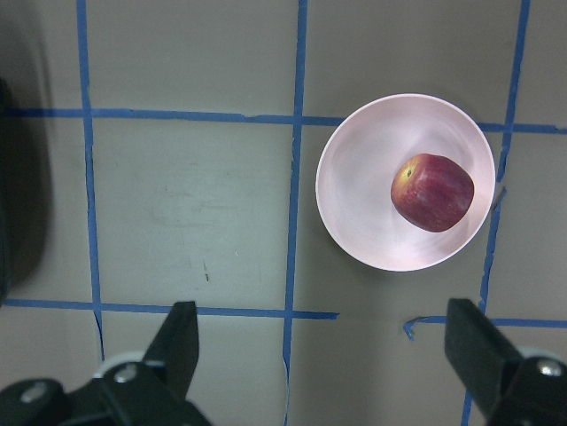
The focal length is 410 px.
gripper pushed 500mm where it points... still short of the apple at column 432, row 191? No.
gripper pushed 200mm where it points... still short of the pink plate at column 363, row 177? Yes.
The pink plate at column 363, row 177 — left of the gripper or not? No.
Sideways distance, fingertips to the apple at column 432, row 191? Right 12.1cm.
